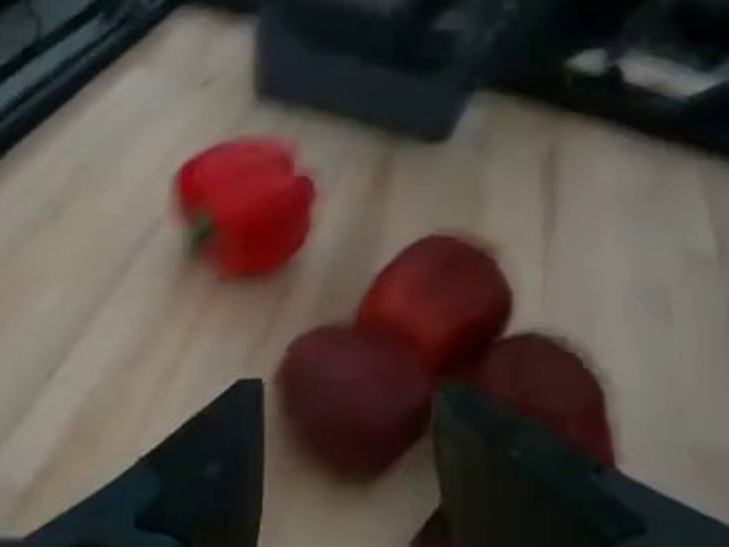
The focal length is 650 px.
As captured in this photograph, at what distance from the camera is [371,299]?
0.342 m

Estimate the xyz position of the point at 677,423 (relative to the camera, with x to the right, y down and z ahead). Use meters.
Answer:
(0.184, 0.089, 0.398)

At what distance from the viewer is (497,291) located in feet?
1.161

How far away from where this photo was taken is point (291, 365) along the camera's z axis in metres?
0.312

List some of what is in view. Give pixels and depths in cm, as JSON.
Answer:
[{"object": "maroon fruits", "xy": [343, 397], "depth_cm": 29.2}]

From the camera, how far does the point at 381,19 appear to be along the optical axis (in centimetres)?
52.4

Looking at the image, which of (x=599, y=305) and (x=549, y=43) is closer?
(x=549, y=43)

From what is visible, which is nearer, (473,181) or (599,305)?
(599,305)

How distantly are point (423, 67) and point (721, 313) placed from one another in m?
0.283

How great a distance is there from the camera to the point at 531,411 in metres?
0.303

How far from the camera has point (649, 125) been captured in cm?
65.0

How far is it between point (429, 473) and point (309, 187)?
0.181m

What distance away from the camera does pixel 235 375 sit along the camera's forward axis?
0.351m

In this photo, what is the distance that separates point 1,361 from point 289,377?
15.5cm

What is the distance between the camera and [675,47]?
10.99 inches

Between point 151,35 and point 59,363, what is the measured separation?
391 mm

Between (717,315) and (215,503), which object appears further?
(717,315)

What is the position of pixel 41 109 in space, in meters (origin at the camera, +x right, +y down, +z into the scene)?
(-0.243, -0.124, 0.470)
